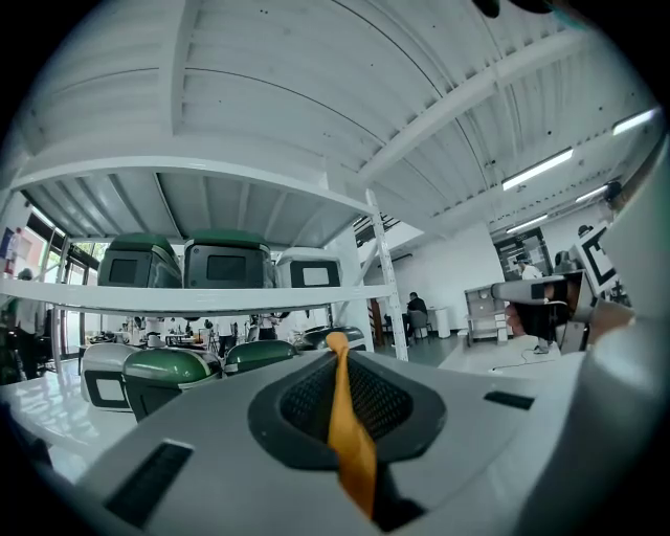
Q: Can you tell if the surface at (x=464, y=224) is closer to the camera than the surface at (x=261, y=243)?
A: No.
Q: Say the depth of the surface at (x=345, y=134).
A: Approx. 122.8 centimetres.
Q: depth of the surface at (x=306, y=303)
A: Approx. 44.6 centimetres.
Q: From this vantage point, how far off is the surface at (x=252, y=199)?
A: Approx. 61.0 centimetres.
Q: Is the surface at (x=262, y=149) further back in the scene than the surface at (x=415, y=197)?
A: No.
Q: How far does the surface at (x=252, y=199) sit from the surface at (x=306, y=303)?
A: Approx. 52.2 centimetres.
